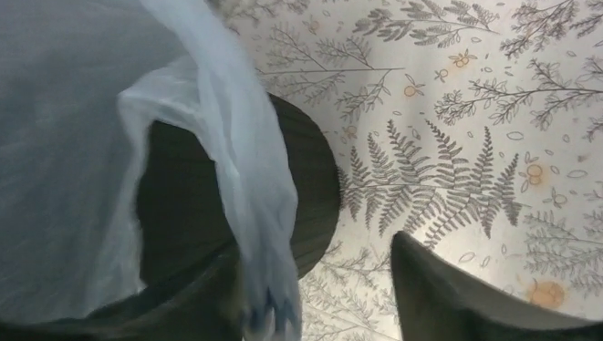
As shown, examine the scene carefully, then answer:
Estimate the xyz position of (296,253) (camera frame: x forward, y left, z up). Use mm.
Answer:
(285, 3, -61)

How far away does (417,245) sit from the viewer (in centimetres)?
12.2

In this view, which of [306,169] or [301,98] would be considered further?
[301,98]

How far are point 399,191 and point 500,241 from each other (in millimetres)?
81

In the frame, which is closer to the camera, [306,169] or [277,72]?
[306,169]

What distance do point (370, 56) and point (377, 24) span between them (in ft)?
0.09

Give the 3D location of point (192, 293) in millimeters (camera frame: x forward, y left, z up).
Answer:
(87, 24, -27)

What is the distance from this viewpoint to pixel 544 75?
255mm

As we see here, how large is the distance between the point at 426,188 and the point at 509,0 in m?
0.14

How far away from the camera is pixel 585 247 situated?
238 millimetres

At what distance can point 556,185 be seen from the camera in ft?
0.81

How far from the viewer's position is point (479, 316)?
0.07 meters

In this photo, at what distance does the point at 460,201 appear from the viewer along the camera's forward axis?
0.28m

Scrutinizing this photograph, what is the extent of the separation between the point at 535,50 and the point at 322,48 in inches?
6.51

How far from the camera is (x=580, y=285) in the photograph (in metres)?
0.24

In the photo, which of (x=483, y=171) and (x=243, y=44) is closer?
(x=483, y=171)

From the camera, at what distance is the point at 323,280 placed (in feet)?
1.11

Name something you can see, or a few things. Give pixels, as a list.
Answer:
- bag (253,196)
- bin (303,187)
